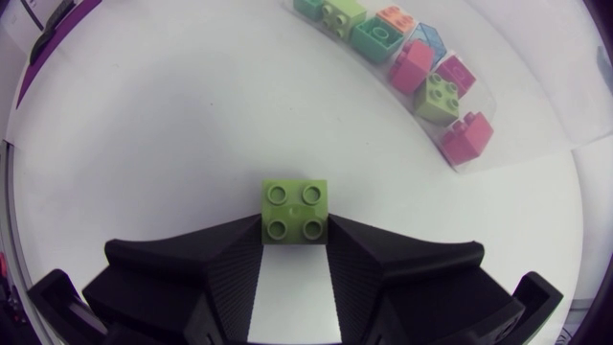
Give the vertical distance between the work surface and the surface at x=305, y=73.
about 0.0 in
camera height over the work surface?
about 5.0 in
